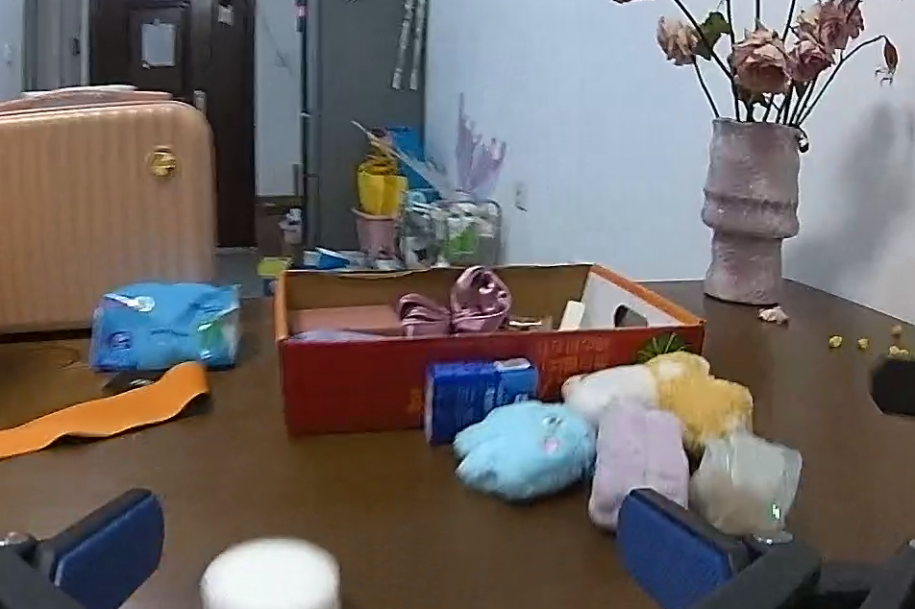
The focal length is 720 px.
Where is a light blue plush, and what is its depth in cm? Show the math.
Pixel: (527, 451)
Edge pixels: (460, 460), (594, 441)
Apparent span = sqrt((594 - 460)^2 + (460 - 441)^2) = 135 px
Actual span ≈ 8.1 cm
Distance = focal length * actual span / apparent span = 720 * 8.1 / 135 = 43.2 cm
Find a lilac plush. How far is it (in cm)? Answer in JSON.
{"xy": [638, 439], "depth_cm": 39.0}
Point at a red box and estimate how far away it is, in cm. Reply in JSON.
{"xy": [339, 387], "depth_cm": 48.0}
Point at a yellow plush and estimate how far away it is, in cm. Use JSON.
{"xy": [708, 404], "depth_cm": 43.2}
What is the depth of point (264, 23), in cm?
449.5
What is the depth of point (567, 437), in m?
0.410
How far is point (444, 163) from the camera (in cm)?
291.3
